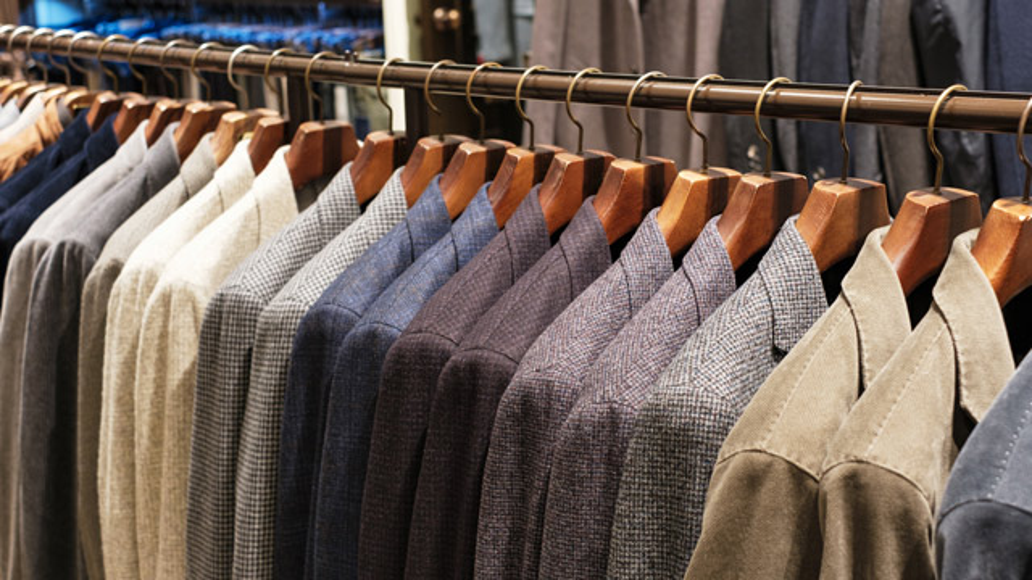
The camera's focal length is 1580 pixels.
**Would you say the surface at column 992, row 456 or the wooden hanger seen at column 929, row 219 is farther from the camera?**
The wooden hanger seen at column 929, row 219.

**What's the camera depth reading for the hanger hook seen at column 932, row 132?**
Approximately 1.017 m.

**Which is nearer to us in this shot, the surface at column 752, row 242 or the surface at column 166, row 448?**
The surface at column 752, row 242.

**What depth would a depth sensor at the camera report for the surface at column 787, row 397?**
Approximately 0.923 m.

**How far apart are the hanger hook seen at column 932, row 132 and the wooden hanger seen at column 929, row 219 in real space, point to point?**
Approximately 0.057 m.

